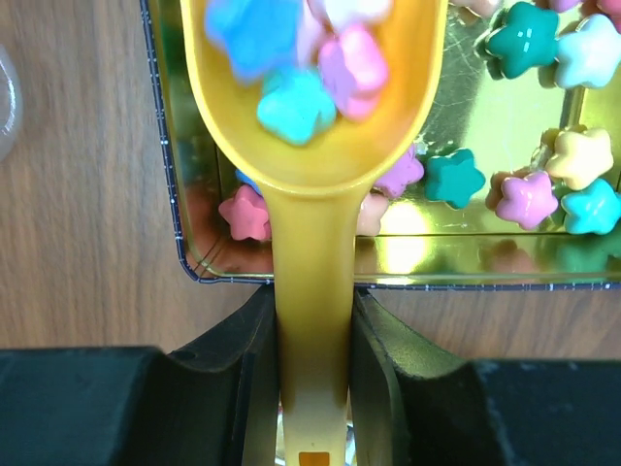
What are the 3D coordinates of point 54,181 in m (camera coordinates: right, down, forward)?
(-0.121, -0.027, 0.173)

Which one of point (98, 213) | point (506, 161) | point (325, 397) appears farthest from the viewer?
point (98, 213)

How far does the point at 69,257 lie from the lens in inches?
7.33

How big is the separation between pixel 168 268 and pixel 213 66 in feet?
0.392

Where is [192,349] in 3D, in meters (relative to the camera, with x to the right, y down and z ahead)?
(-0.027, 0.023, 0.081)

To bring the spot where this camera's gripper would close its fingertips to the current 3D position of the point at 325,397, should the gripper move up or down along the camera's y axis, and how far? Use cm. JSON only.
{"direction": "down", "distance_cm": 2.8}

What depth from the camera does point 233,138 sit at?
9.3cm

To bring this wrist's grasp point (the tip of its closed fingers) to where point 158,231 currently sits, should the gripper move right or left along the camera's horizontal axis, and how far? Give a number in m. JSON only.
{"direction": "left", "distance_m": 0.074}

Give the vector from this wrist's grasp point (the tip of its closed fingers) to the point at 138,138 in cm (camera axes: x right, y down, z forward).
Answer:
(-7.7, -6.2, 1.5)

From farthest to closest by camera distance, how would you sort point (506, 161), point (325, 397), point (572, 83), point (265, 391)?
point (506, 161), point (572, 83), point (325, 397), point (265, 391)

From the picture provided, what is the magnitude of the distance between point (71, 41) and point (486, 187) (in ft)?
0.591

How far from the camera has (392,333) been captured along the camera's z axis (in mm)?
89

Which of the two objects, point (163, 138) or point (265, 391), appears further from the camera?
point (163, 138)

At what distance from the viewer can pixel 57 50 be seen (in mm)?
153

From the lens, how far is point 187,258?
12.4cm

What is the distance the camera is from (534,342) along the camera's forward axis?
19.1 centimetres

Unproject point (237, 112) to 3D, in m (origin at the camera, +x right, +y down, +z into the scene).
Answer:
(-0.020, -0.032, 0.096)

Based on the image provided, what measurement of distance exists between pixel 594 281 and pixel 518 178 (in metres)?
0.049

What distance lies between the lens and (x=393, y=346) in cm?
8.1

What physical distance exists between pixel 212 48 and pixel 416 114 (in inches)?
2.03

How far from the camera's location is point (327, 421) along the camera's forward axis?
4.44 inches

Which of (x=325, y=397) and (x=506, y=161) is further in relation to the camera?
(x=506, y=161)

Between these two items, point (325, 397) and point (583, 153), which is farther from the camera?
point (583, 153)

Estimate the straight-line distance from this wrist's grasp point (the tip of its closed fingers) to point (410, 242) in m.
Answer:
0.044

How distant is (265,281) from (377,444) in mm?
74

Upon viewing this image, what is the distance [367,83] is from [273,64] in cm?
2.5

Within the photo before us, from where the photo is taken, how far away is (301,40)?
0.099m
